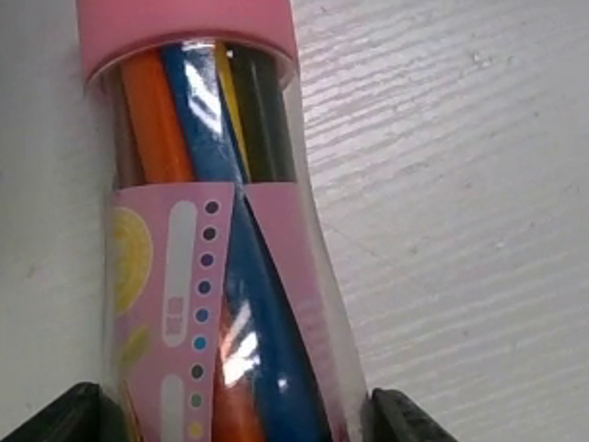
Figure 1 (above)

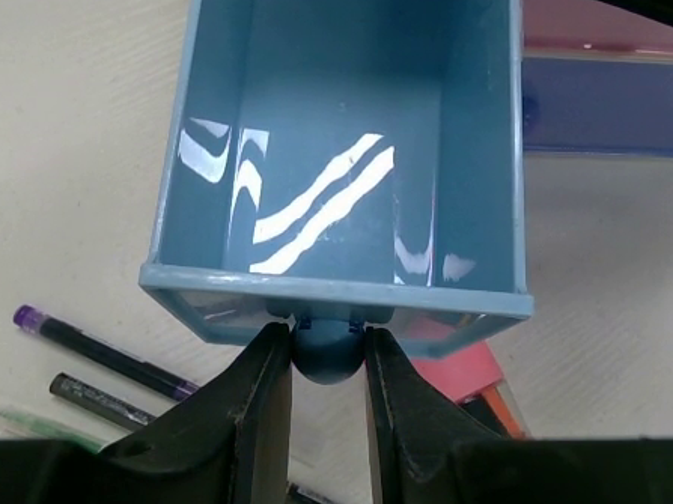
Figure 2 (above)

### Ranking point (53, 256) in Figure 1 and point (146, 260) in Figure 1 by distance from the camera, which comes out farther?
Point (53, 256) in Figure 1

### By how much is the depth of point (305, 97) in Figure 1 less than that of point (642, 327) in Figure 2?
9.4 cm

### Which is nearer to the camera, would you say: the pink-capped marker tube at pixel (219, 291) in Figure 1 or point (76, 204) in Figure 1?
The pink-capped marker tube at pixel (219, 291) in Figure 1

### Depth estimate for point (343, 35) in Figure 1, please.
18.1 cm

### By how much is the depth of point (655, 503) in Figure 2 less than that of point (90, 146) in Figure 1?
13.8 cm

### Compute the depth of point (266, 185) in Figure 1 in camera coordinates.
13.0 cm

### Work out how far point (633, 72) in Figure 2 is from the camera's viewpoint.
24.5 cm

